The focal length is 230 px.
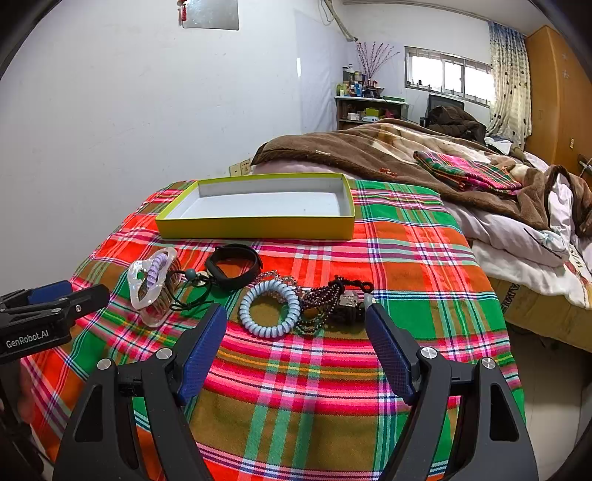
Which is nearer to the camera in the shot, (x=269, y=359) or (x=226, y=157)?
(x=269, y=359)

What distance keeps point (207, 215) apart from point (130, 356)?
24.5cm

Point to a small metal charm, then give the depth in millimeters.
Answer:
(349, 298), 188 millimeters

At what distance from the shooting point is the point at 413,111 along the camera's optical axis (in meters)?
1.912

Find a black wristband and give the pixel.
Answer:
[234, 271]

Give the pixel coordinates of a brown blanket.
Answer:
(369,152)

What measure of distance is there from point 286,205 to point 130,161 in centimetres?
83.7

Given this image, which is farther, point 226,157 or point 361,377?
point 226,157

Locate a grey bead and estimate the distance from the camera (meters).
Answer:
[191, 274], 0.217 meters

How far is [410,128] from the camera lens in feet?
4.563

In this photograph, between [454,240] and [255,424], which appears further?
[454,240]

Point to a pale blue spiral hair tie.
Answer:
(269, 307)

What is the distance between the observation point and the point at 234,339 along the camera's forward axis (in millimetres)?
171

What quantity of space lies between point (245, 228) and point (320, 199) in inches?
5.68

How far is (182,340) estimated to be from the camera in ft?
0.260

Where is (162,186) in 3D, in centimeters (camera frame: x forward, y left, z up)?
(91.8, 62.1, 29.3)

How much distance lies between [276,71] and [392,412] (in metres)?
1.732

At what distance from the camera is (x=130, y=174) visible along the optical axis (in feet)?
2.480

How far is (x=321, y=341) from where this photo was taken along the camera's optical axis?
170mm

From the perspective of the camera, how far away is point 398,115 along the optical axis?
5.926 feet

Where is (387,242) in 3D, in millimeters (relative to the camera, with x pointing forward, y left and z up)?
(262, -114, 8)

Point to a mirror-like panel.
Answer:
(211, 13)

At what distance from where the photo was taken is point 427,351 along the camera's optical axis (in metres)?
0.069
